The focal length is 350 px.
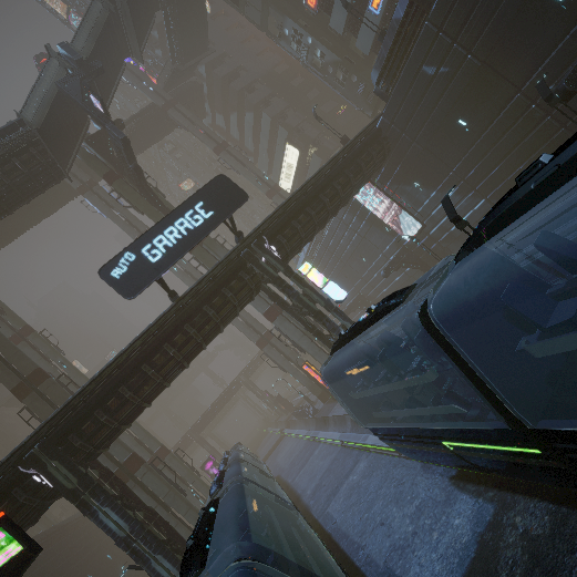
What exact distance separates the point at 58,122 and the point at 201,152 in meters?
53.8

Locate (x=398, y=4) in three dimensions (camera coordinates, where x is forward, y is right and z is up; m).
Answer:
(19.90, 6.07, 15.42)

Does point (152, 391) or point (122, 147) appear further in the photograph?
point (122, 147)

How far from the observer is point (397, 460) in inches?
651

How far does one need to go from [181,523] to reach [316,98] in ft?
174

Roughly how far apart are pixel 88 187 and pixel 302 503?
132ft

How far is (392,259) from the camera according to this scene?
30.5 m

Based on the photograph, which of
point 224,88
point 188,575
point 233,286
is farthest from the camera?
point 224,88

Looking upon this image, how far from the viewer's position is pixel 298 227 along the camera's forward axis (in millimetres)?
20990

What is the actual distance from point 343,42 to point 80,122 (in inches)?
994

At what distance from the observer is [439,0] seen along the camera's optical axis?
17552 millimetres

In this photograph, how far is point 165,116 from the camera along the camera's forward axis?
160 ft

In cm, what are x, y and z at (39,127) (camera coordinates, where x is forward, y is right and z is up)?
(2640, -1706, 1097)

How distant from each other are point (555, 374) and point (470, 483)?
715cm

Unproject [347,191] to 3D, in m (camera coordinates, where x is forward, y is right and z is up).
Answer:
(23.26, 3.90, 6.28)

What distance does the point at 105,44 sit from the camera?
103 feet

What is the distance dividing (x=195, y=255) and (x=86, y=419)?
1663 cm

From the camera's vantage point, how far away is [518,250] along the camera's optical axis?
65.1ft

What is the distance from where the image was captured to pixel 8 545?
9209mm

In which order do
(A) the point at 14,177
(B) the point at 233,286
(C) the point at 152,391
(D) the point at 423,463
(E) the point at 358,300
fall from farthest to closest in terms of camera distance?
(E) the point at 358,300 → (A) the point at 14,177 → (B) the point at 233,286 → (C) the point at 152,391 → (D) the point at 423,463

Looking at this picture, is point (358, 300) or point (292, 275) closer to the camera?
point (292, 275)

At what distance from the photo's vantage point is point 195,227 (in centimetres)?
1751

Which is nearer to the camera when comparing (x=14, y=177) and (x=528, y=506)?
(x=528, y=506)
